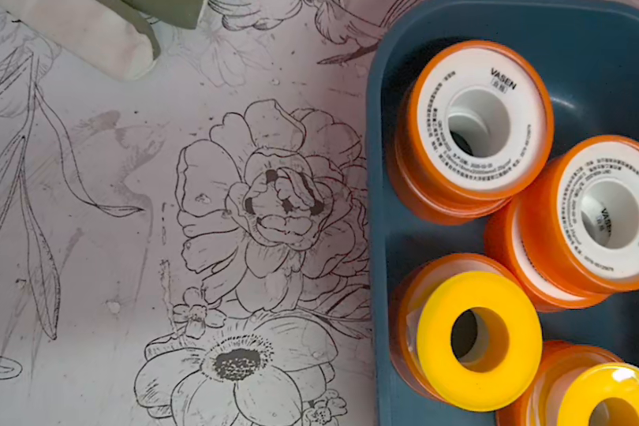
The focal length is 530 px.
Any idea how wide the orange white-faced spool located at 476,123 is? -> The orange white-faced spool located at 476,123 measures 7.2 centimetres across.
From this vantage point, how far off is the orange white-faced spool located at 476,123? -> The distance from the camera to the orange white-faced spool located at 476,123 is 27.8 centimetres.
